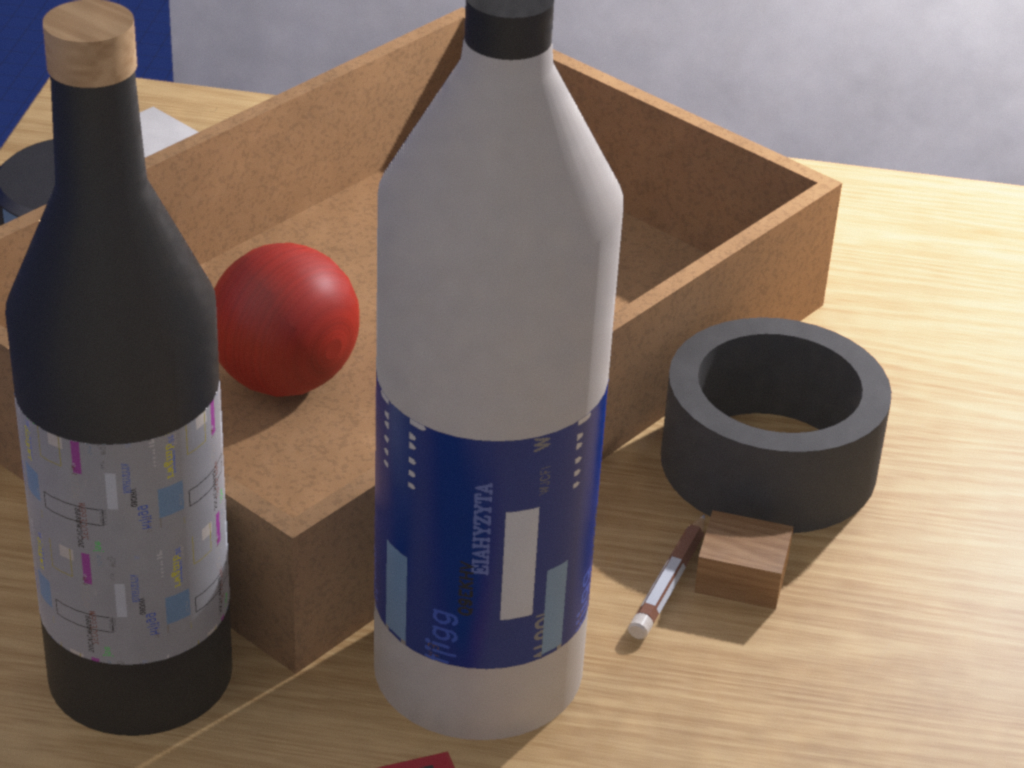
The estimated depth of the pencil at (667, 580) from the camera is 96.4 cm.
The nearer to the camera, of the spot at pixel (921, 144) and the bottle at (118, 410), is the bottle at (118, 410).
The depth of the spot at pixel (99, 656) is 86.3 cm.
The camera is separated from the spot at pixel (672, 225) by 119.0 cm.
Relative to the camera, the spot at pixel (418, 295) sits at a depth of 77.5 cm.
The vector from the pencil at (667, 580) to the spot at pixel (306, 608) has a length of 16.3 cm.
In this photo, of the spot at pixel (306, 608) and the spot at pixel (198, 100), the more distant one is the spot at pixel (198, 100).
